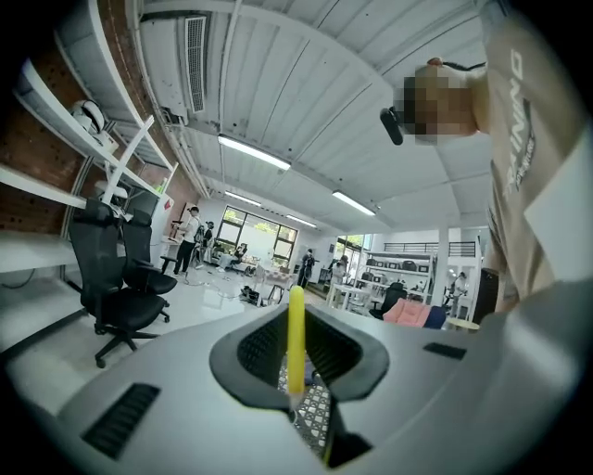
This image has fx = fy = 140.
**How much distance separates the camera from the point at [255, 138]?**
About 2140 mm.

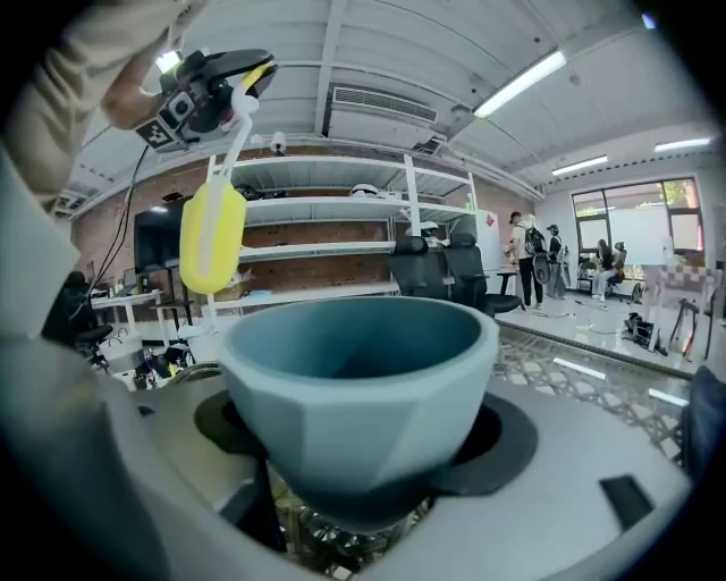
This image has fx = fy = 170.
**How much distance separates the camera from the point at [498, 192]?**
About 2937 mm.

